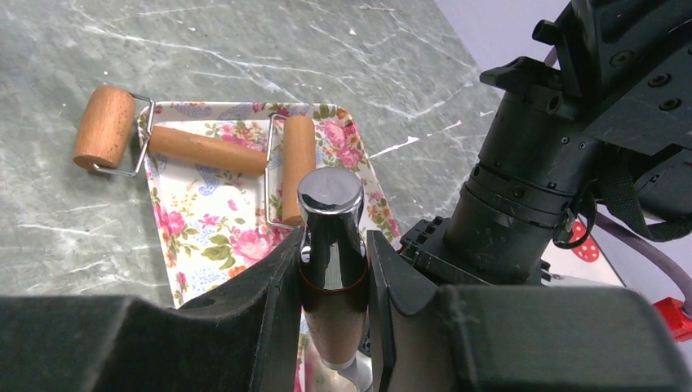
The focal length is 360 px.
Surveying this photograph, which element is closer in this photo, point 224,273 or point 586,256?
point 224,273

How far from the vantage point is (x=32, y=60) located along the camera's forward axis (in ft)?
0.885

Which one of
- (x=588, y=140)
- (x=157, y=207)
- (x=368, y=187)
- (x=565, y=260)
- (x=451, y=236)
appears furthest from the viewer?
(x=565, y=260)

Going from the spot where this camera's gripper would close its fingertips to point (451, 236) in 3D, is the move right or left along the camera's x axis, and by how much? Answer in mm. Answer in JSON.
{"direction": "right", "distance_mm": 67}

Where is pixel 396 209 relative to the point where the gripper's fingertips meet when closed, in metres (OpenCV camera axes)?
(0.055, -0.002, 0.249)

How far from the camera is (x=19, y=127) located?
24.7 centimetres

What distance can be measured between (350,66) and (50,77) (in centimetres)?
31.0

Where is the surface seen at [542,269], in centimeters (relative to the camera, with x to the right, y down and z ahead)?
(12.8, 5.0, 23.8)

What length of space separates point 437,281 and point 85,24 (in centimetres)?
35.6

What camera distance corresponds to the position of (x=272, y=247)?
0.301m

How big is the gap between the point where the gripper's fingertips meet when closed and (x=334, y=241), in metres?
0.043

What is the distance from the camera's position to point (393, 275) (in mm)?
94

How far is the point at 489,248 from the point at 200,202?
0.719ft

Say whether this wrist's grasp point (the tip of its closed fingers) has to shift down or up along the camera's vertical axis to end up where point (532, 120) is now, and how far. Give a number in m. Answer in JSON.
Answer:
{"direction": "up", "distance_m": 0.056}

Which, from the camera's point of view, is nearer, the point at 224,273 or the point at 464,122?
the point at 224,273

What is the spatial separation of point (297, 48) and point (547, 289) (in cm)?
44.0

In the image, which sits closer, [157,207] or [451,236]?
[451,236]

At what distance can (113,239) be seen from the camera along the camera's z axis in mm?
248

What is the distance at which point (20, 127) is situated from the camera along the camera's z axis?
0.247 meters

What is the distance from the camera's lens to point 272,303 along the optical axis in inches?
3.28

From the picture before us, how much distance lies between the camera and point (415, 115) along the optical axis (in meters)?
0.489

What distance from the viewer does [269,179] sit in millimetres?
325

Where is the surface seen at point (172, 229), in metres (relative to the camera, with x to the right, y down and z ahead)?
(-0.136, 0.027, 0.266)

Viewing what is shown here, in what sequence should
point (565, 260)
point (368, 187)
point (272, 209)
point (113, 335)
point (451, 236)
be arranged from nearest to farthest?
point (113, 335) < point (451, 236) < point (272, 209) < point (368, 187) < point (565, 260)

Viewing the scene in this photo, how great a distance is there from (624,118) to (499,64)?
558 millimetres

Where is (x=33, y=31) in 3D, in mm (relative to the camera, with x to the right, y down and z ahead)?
(-253, -129, 279)

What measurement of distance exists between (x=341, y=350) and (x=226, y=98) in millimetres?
276
